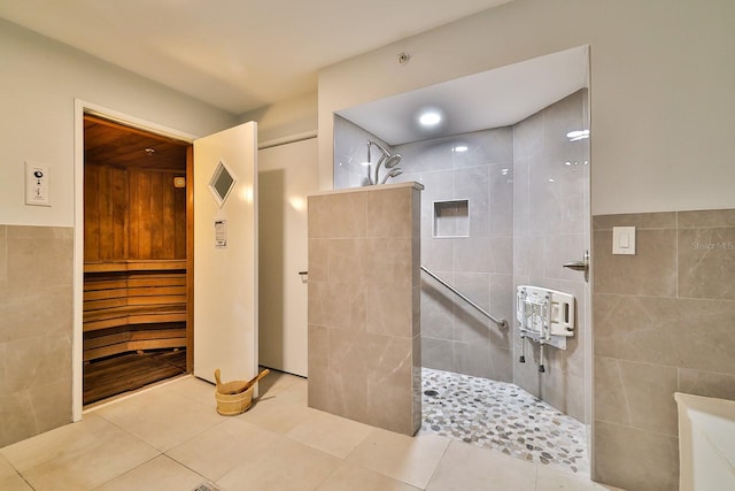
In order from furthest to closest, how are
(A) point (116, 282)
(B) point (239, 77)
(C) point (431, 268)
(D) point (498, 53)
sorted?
1. (A) point (116, 282)
2. (C) point (431, 268)
3. (B) point (239, 77)
4. (D) point (498, 53)

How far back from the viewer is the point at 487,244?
264cm

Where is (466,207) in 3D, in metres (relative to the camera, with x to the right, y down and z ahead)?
(0.89, -0.34, 2.78)

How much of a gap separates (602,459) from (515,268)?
138 centimetres

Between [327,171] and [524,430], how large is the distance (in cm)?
210

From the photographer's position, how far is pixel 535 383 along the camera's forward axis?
231 cm

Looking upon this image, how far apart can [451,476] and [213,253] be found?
2.22m

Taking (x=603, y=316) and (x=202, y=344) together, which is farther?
(x=202, y=344)

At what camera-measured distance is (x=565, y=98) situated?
2.03 m

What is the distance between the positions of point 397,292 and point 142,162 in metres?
3.62

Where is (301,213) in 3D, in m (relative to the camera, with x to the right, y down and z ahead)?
(-0.57, -0.28, 2.69)

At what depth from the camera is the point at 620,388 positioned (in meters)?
1.39

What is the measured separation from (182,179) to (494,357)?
4.14 meters

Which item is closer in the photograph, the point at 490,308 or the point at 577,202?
the point at 577,202

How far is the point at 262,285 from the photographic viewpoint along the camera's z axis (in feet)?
9.53

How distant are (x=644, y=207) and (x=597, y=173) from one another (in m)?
0.24

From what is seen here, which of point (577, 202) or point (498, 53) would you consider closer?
point (498, 53)

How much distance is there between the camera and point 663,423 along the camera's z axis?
1.32 m

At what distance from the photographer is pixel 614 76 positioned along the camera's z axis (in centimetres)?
141

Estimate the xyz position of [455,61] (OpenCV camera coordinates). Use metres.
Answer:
(0.51, -1.06, 1.78)

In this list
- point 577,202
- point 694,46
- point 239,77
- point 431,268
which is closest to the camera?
point 694,46

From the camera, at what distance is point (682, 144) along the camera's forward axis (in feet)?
4.26

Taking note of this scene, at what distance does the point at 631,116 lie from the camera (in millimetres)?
1380
